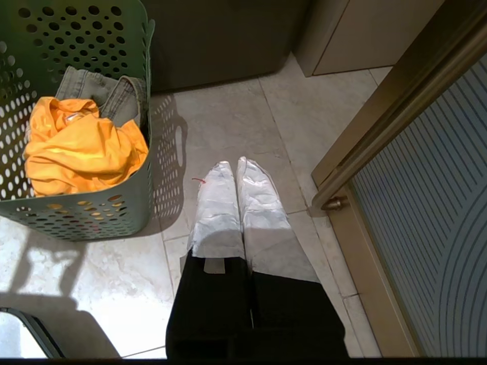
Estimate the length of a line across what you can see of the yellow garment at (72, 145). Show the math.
True size ≈ 20.2 cm
Opposite edges: (25, 147), (145, 142)
Size in pixels = √((145 − 25)² + (147 − 142)²) = 120 px
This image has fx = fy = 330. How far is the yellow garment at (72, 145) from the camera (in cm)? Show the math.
Distance = focal length × true size / size in pixels = 330 × 20.2 / 120 = 55.5 cm
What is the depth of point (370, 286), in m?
0.629
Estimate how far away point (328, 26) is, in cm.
75.6
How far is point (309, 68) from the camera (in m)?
0.875
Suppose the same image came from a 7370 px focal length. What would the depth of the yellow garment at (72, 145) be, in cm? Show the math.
Distance = focal length × true size / size in pixels = 7370 × 20.2 / 120 = 1240.6 cm
